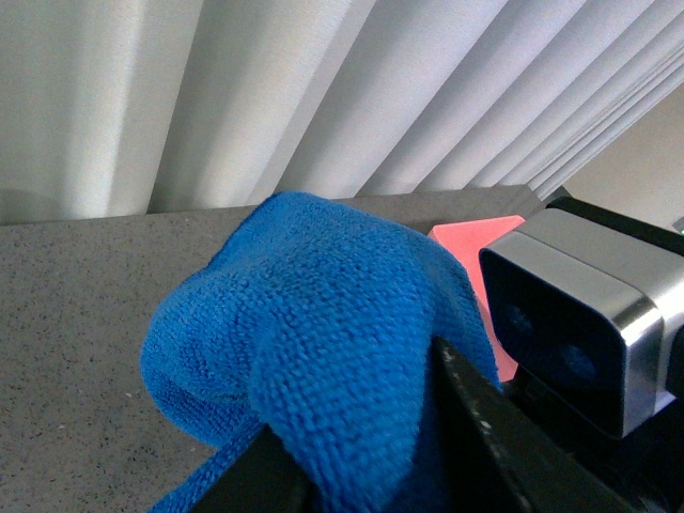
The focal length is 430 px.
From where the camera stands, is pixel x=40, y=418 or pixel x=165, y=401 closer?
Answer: pixel x=165, y=401
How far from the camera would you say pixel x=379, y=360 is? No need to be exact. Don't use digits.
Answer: seven centimetres
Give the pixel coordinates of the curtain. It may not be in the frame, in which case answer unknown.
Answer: x=322, y=96
